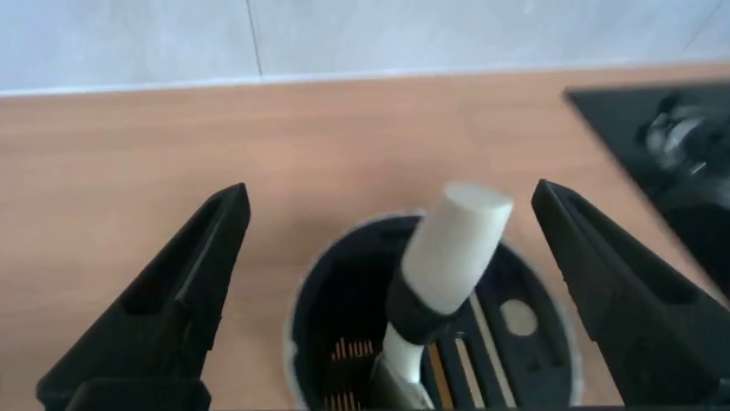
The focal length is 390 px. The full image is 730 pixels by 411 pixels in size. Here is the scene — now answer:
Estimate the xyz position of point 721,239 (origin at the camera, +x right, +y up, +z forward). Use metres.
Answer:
(0.481, -0.045, 0.501)

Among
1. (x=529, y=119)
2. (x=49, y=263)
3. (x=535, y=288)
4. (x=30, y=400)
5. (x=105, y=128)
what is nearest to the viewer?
(x=535, y=288)

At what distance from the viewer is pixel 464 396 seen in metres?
0.166

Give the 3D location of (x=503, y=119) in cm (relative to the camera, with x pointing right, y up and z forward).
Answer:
(22.7, 14.0, 62.4)

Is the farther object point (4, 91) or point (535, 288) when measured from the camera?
point (4, 91)

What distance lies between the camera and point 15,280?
37.9cm

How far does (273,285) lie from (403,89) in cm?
40.1

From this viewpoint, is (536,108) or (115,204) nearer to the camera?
(115,204)

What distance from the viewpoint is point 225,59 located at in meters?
0.615

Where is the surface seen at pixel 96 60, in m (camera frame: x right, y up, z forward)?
(-0.410, 0.221, 0.576)

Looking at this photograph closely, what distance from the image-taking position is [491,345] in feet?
0.605

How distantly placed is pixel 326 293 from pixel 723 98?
936 millimetres

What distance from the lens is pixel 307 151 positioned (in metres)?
0.530

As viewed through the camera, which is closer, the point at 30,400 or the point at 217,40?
the point at 30,400

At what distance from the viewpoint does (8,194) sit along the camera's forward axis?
0.442 metres

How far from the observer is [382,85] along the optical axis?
2.098 ft

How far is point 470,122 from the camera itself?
611 millimetres

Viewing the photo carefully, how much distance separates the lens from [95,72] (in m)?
0.588

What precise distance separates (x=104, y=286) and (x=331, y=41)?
0.471 metres

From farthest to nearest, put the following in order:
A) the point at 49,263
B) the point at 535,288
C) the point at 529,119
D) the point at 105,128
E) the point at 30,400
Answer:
the point at 529,119 → the point at 105,128 → the point at 49,263 → the point at 30,400 → the point at 535,288

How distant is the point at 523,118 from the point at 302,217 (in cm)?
41.2

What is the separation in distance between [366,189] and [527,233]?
0.679 ft

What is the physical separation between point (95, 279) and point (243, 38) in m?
0.406
